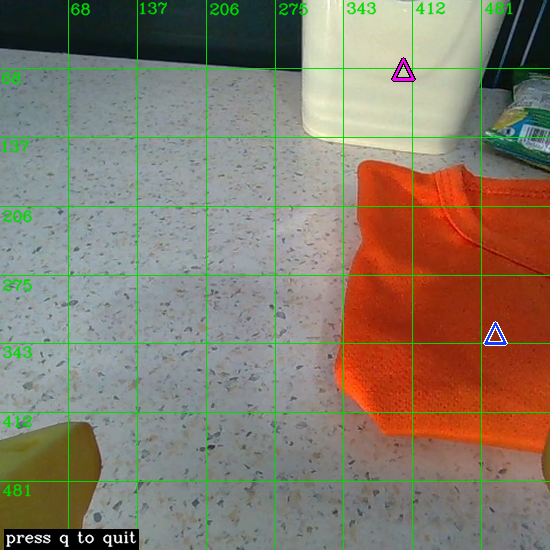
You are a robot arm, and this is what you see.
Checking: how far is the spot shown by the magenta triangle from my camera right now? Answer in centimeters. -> 26.9
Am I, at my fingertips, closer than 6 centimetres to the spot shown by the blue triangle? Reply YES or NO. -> NO.
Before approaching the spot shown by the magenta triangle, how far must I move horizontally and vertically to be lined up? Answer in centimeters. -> 5.2 right; 6.7 up
